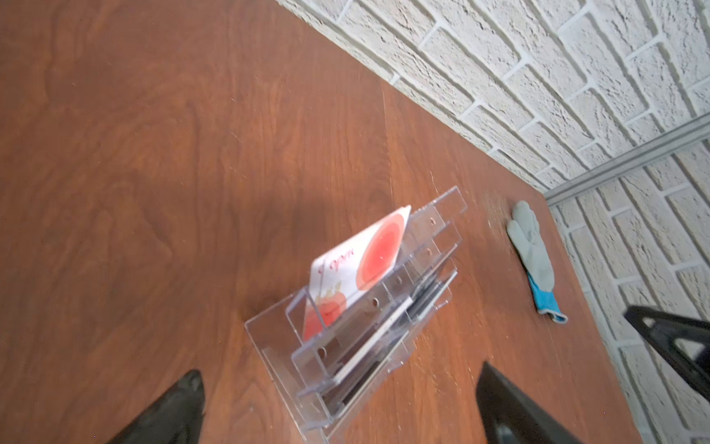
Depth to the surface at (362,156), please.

14.7 inches

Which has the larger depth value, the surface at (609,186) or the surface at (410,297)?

the surface at (609,186)

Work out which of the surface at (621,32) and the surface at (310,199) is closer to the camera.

the surface at (310,199)

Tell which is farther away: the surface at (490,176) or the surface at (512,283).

the surface at (490,176)

